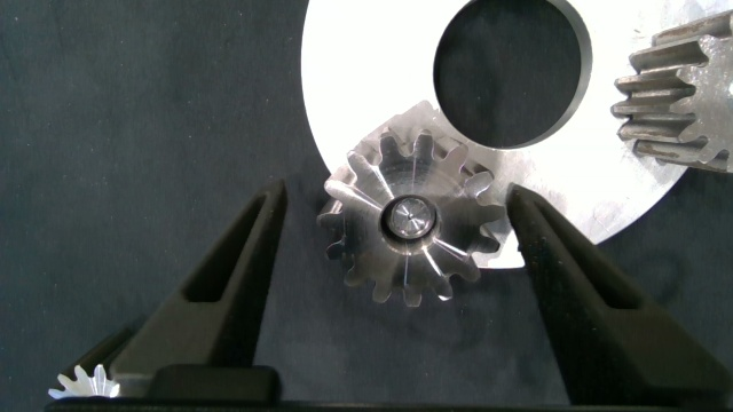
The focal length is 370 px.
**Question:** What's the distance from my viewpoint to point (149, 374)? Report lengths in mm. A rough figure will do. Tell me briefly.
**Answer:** Close to 63 millimetres.

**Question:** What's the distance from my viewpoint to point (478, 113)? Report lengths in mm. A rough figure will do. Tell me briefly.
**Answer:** Maybe 131 millimetres.

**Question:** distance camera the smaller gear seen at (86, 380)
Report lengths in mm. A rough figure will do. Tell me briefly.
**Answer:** About 137 millimetres from the camera.

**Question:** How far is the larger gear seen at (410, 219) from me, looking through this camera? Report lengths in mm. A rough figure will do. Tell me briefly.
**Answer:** Estimated at 107 millimetres.

